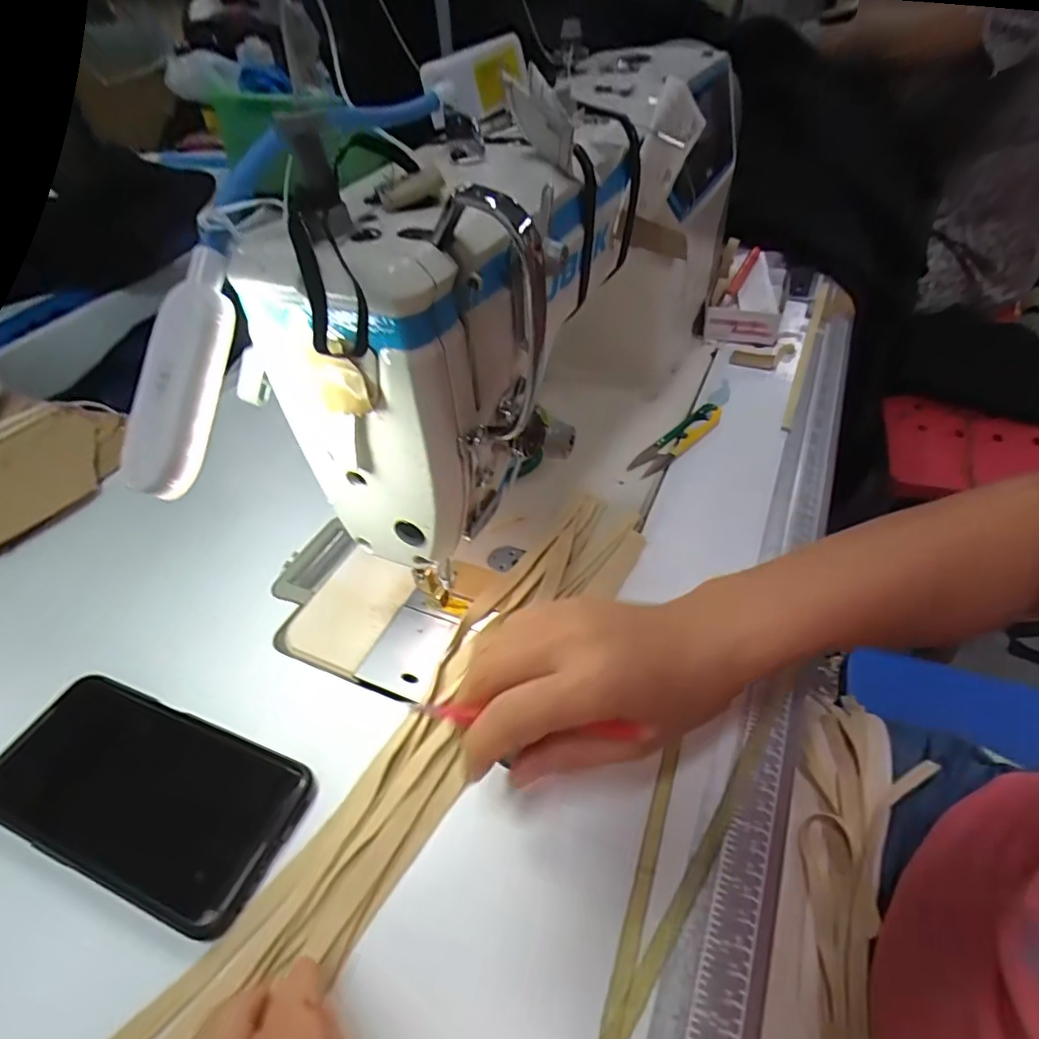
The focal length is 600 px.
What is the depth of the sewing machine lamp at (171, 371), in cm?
21.4
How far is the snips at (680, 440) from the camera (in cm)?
47.8
